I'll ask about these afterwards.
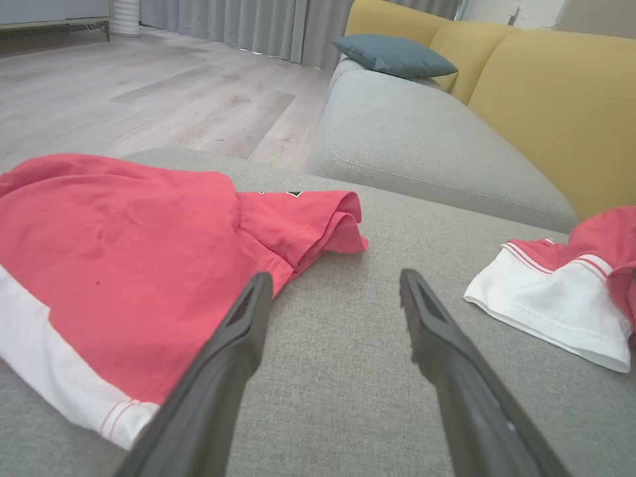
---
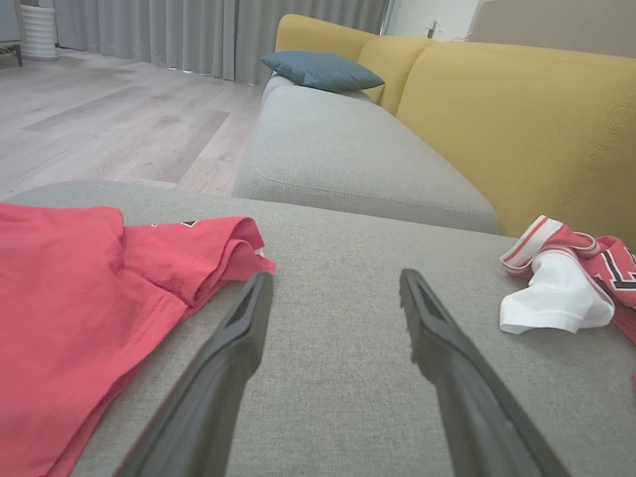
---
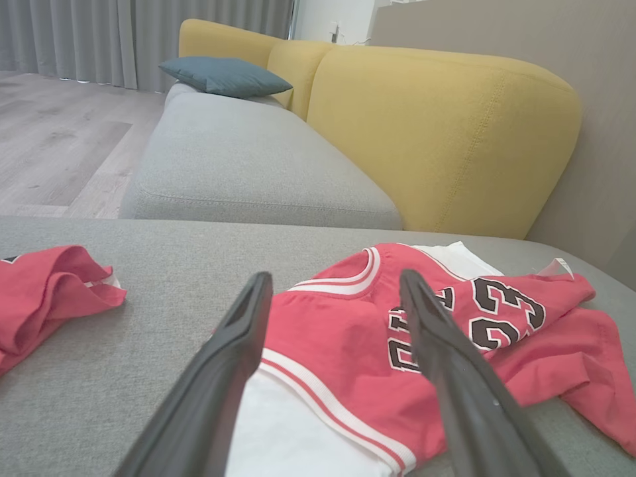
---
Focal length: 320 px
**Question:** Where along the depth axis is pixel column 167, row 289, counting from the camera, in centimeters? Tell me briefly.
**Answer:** About 28 cm.

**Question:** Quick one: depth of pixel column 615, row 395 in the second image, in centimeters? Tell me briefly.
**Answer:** Close to 23 cm.

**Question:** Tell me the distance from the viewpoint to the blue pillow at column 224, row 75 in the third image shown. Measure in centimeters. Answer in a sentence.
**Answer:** It's roughly 153 cm from the lens.

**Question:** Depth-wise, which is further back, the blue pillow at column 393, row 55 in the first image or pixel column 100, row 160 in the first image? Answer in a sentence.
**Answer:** The blue pillow at column 393, row 55 in the first image lies farther out.

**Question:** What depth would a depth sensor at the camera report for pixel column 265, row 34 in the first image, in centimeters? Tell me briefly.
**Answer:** Roughly 331 cm from the viewpoint.

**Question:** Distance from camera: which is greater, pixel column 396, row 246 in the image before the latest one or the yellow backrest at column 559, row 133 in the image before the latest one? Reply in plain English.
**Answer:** the yellow backrest at column 559, row 133 in the image before the latest one

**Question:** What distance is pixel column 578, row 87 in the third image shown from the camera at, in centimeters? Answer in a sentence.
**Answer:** I'd say 72 cm.

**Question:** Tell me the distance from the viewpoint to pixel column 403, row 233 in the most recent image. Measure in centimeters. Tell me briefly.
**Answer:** Depth: 53 cm.

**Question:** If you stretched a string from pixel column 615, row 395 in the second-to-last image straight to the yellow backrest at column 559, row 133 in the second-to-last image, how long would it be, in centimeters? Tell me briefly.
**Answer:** Somewhere around 56 cm.

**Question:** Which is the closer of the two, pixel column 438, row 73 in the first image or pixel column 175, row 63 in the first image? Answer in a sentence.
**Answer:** That would be pixel column 438, row 73 in the first image.

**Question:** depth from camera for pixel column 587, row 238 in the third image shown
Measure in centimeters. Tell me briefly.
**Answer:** 68 cm.

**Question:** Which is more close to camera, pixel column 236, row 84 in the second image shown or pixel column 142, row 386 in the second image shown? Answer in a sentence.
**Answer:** The closer one is pixel column 142, row 386 in the second image shown.

